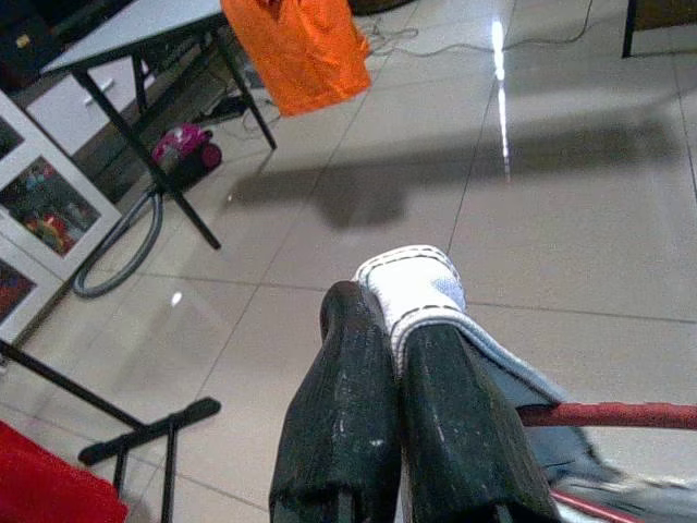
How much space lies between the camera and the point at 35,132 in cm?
146.4

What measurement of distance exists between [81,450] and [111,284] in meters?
0.567

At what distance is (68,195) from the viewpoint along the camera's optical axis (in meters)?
1.564

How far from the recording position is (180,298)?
4.581 feet

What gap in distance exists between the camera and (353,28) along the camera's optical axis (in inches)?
32.12

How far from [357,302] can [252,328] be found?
118.9cm

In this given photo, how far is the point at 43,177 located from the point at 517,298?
1572mm

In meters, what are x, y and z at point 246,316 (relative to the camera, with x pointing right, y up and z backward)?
(-0.302, -0.157, -1.261)

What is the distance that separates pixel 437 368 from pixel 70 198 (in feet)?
6.027

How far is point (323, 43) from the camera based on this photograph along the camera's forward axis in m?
0.807

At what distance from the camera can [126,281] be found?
5.076ft

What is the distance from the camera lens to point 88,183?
1.607 m

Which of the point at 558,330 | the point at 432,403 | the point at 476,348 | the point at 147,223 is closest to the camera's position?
the point at 432,403

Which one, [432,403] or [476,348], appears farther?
[476,348]

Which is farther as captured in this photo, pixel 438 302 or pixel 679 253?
pixel 679 253

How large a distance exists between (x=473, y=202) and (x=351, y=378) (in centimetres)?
122.5

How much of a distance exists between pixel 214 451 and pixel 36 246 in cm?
101.1

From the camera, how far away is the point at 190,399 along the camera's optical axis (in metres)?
1.155

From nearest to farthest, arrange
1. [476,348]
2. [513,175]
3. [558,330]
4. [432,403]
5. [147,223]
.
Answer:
1. [432,403]
2. [476,348]
3. [558,330]
4. [513,175]
5. [147,223]

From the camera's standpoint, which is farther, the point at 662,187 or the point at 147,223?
the point at 147,223

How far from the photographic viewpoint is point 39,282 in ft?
4.945

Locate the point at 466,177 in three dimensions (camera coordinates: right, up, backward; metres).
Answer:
(0.336, 0.249, -1.294)

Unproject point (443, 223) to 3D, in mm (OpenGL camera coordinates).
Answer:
(253, 104, -1218)
